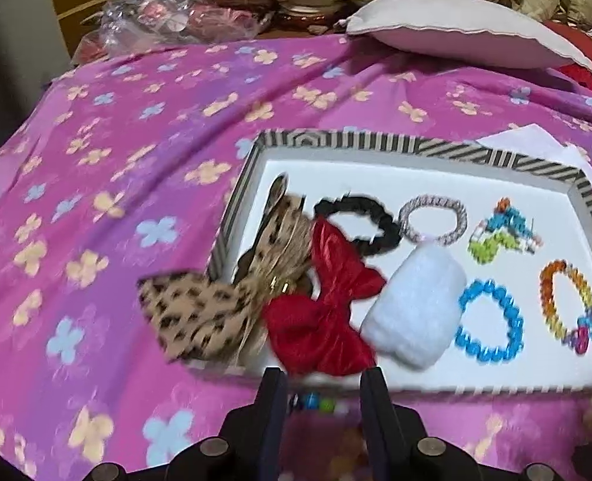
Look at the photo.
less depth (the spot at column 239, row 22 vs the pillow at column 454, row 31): pillow at column 454, row 31
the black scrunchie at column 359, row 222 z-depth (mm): 295
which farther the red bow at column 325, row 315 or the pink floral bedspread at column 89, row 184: pink floral bedspread
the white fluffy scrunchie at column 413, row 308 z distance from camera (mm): 189
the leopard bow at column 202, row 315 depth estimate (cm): 19
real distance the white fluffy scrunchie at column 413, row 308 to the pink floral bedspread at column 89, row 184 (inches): 15
